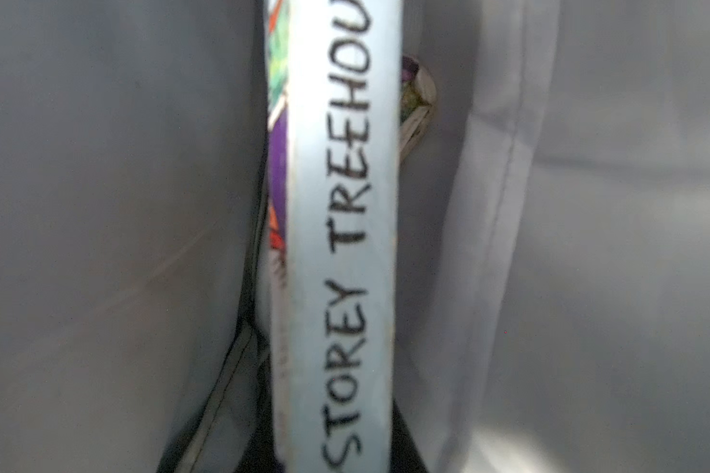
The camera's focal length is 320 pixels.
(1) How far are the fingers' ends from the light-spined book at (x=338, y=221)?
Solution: approx 6.3 cm
